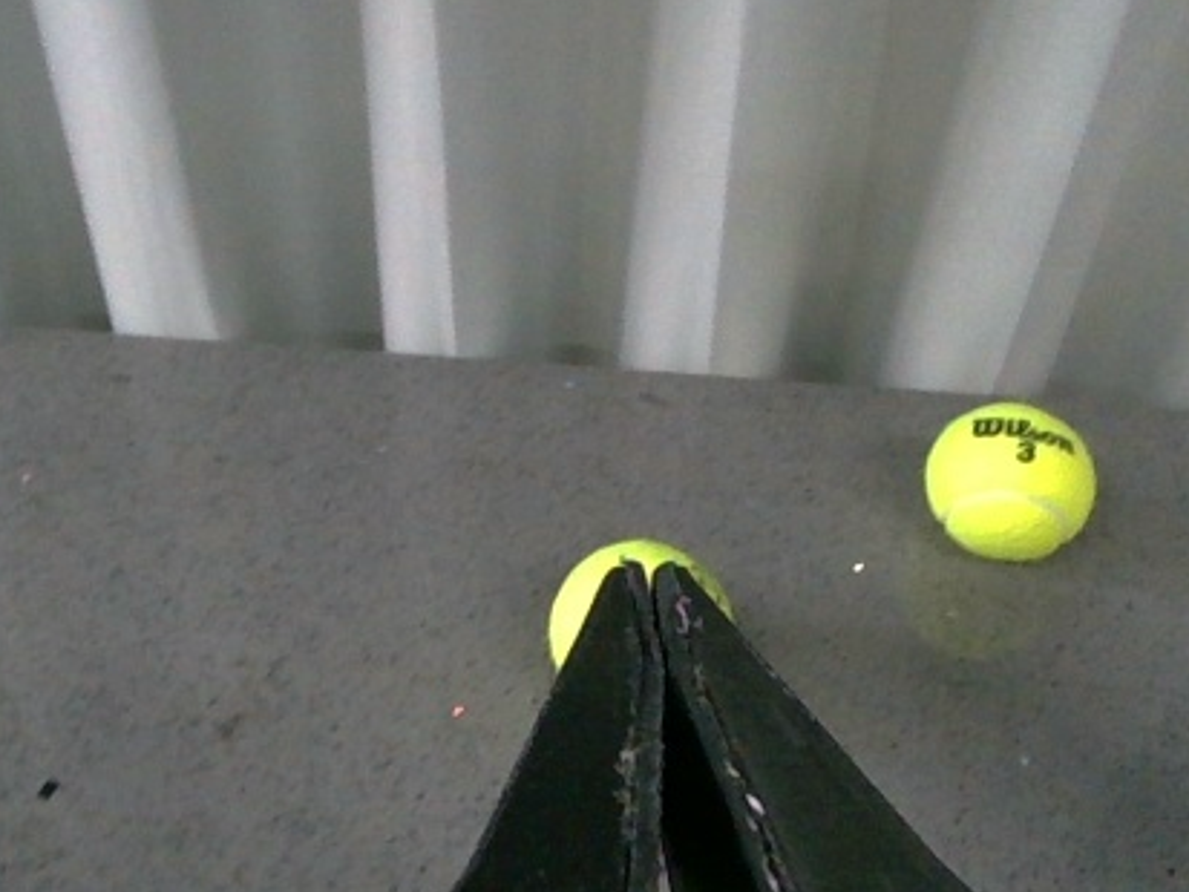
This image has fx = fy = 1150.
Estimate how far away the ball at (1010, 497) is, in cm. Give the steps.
Real size: about 6.7 cm
Edges: (1010, 404), (1010, 559)
Size in the image = 559 - 404 = 155 px
Depth = focal length * real size / size in the image = 1150 * 6.7 / 155 = 49.7 cm
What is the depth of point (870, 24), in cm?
51.8
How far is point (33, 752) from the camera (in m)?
0.413
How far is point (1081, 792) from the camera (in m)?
0.416
